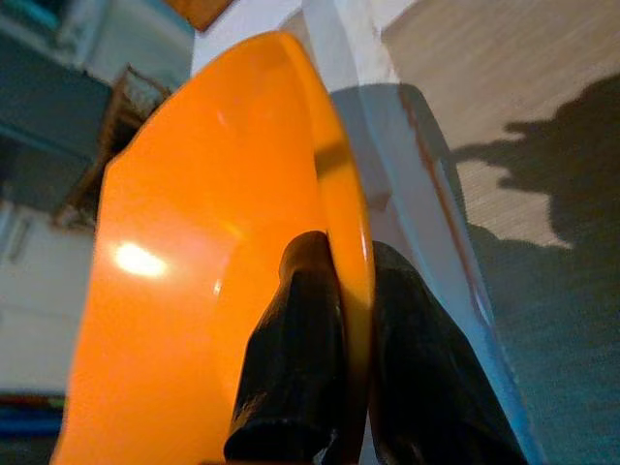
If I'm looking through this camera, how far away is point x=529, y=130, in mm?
142
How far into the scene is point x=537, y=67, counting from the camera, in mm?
145
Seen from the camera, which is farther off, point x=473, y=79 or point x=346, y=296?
point x=473, y=79
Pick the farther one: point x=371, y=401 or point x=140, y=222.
point x=140, y=222
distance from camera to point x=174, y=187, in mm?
201
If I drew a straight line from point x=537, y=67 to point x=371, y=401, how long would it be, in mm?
140
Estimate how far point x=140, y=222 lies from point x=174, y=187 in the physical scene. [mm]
29
